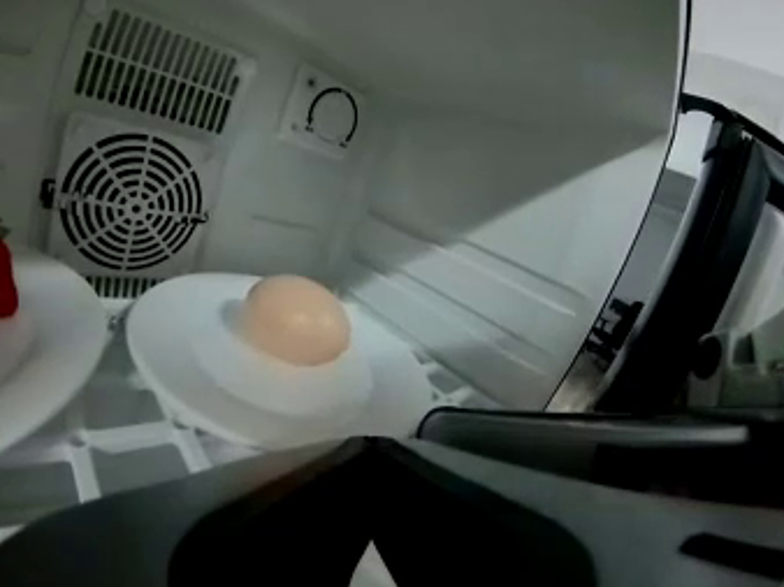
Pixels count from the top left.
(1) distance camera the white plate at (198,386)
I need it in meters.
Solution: Roughly 0.128 meters.
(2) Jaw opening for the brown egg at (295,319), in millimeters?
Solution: Roughly 55 millimeters.
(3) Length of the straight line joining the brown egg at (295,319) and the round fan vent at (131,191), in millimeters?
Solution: Roughly 116 millimeters.
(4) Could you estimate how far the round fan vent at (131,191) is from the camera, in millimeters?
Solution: Roughly 166 millimeters.
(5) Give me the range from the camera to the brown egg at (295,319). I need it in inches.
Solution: Roughly 6.3 inches.
